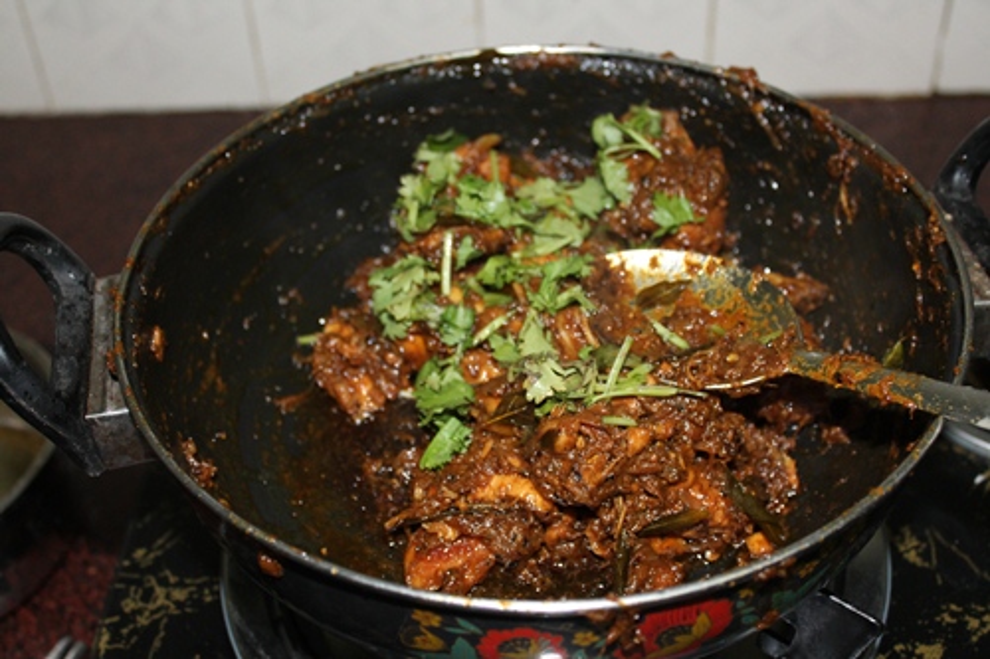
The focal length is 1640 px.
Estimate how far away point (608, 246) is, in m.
0.69
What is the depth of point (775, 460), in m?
0.62
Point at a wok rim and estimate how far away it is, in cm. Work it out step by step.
Position in the image: (488, 602)
Opposite edges: (119, 341), (957, 382)
Apparent size = sqrt((957 - 119)^2 + (382 - 341)^2) = 839 px
Physical size ≈ 25.2 cm
Distance = focal length * physical size / apparent size = 1640 * 25.2 / 839 = 49.3 cm
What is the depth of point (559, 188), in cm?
69.6
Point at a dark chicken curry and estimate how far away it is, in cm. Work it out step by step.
Position in the image: (561, 373)
Opposite edges: (474, 139), (640, 590)
Apparent size = sqrt((640 - 474)^2 + (590 - 139)^2) = 481 px
Physical size ≈ 18.5 cm
Distance = focal length * physical size / apparent size = 1640 * 18.5 / 481 = 63.1 cm
